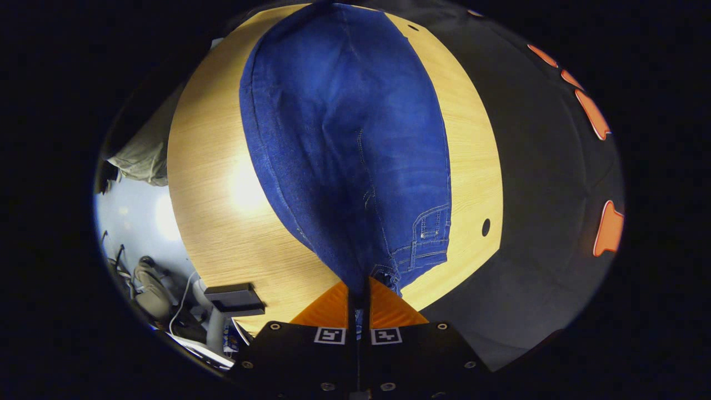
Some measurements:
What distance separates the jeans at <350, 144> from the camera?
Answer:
8.1in
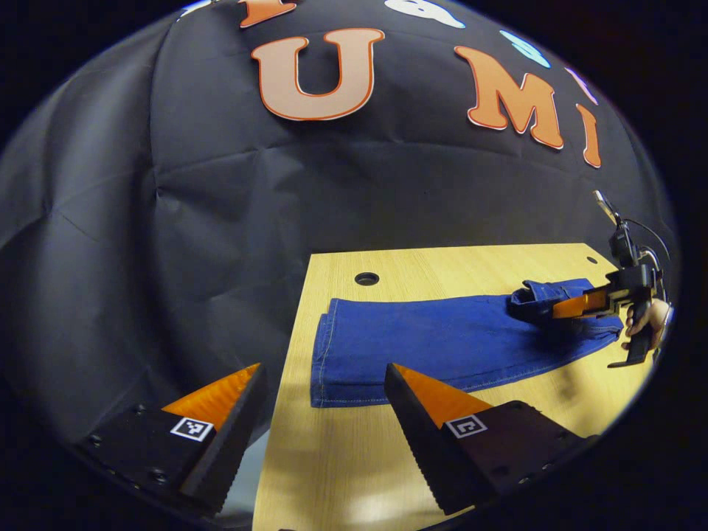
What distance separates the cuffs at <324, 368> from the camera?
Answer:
11.4in
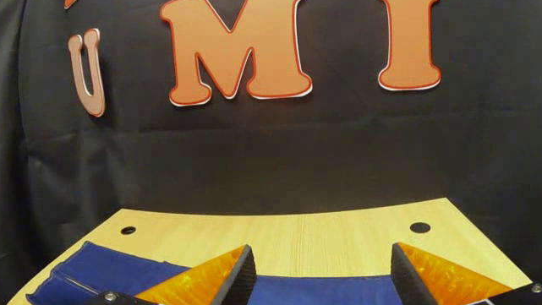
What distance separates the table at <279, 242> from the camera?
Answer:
23.2in
